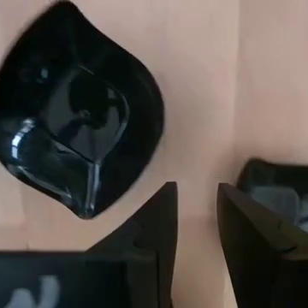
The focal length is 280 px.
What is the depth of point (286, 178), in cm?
16.9
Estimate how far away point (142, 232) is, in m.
0.067
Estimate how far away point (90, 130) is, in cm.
14.3
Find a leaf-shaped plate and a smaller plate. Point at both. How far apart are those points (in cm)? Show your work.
Leaf-shaped plate: at (75, 128), depth ≈ 14.1 cm
Smaller plate: at (298, 201), depth ≈ 16.6 cm
Gap in the image plane ≈ 13.1 cm
Depth gap = 16.6 − 14.1 = 2.5 cm
Total distance = √(gap in the image plane² + depth gap²) = √(13.1² + 2.5²) = 13.3 cm
